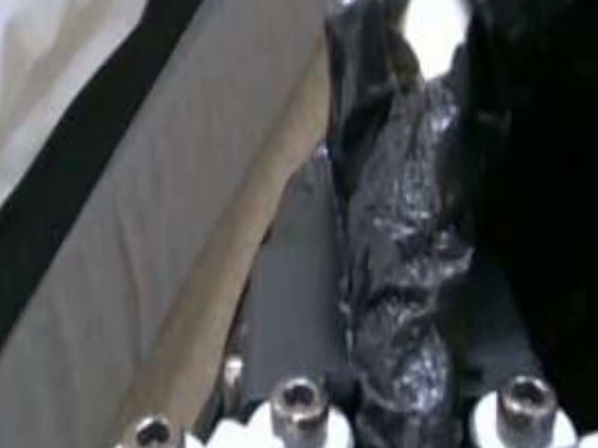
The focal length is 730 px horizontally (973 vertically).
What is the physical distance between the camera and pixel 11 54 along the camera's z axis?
381 millimetres

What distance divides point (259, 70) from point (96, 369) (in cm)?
34.7

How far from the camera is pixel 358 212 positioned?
0.358 ft

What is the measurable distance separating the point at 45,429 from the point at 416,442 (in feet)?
1.60

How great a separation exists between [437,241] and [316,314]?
0.02 meters

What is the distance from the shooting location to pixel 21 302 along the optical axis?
0.48 m

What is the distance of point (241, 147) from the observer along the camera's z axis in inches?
31.71

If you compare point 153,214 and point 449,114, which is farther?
point 153,214

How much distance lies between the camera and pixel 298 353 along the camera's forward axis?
0.10 metres

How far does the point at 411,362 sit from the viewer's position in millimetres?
96

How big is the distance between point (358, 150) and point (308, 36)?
0.87 m

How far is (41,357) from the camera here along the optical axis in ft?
1.68

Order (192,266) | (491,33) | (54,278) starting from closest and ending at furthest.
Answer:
(491,33) → (54,278) → (192,266)

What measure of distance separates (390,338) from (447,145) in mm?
23

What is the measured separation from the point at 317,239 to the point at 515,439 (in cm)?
4.1

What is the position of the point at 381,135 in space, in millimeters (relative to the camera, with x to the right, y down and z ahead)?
(13, -10, 112)

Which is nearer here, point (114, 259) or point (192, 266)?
point (114, 259)

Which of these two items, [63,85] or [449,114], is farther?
[63,85]

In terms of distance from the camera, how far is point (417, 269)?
101mm

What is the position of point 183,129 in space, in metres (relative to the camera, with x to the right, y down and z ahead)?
(-0.107, -0.066, 0.677)

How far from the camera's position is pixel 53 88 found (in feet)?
1.43

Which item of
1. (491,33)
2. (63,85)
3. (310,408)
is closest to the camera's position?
(310,408)

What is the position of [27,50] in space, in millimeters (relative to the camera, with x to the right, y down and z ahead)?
(-147, -71, 395)
